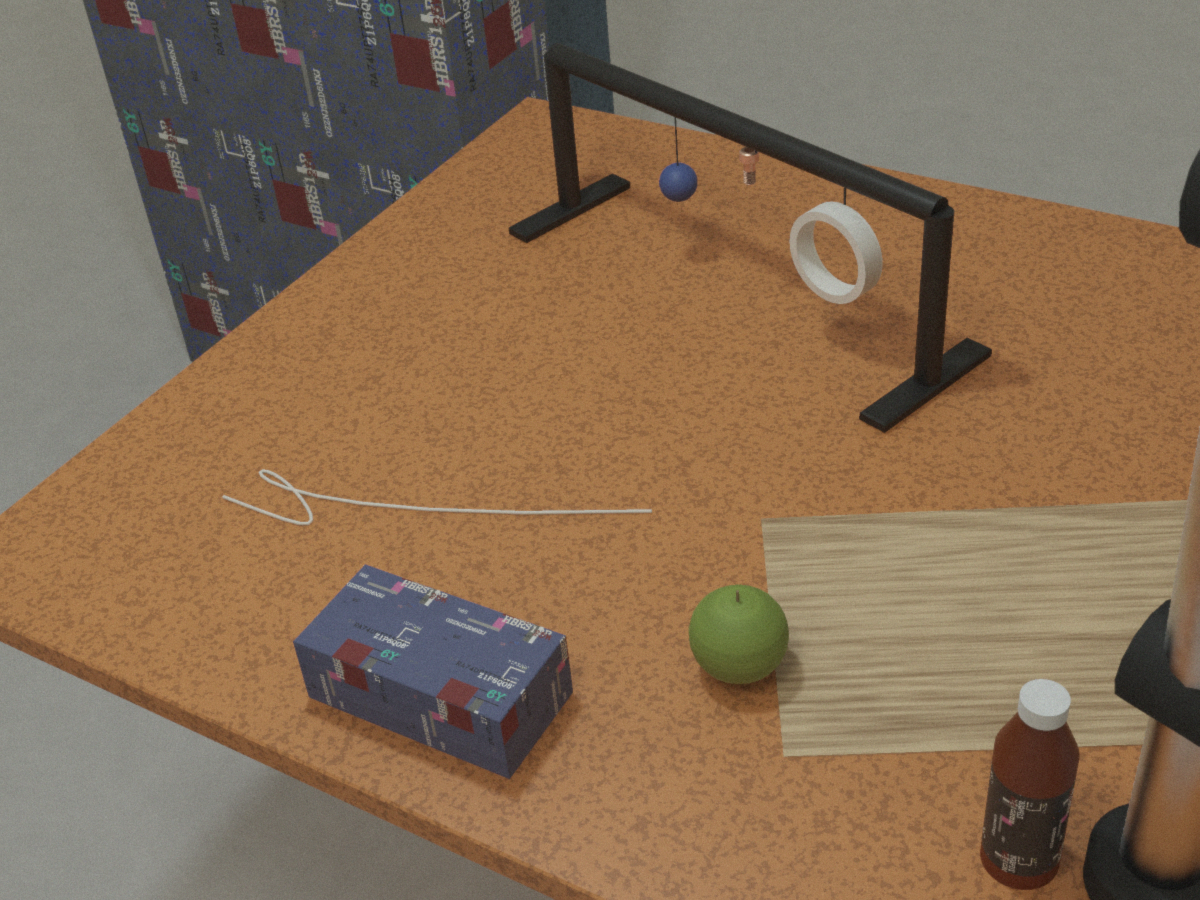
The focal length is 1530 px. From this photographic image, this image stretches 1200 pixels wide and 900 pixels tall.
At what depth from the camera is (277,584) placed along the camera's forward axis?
4.272ft

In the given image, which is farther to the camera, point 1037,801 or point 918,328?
point 918,328

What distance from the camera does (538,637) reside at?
1141 millimetres

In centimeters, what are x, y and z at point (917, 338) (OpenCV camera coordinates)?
(29.1, -10.2, 140.6)

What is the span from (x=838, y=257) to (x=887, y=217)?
0.322 ft

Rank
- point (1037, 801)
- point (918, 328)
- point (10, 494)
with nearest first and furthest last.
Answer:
1. point (1037, 801)
2. point (918, 328)
3. point (10, 494)

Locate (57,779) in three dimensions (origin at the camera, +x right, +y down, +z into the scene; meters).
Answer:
(-0.797, 0.484, 2.250)

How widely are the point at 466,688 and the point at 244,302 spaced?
6.211 feet

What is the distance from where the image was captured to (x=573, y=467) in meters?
1.394

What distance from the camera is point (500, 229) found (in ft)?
5.682

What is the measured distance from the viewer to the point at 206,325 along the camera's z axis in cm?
296.4

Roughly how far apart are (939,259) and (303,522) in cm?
60.6

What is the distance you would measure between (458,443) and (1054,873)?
66.7 cm

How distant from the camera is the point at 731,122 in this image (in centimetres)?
146.0

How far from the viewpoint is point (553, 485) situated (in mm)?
1376

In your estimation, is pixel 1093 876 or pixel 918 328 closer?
pixel 1093 876

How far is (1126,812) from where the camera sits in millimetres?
1016
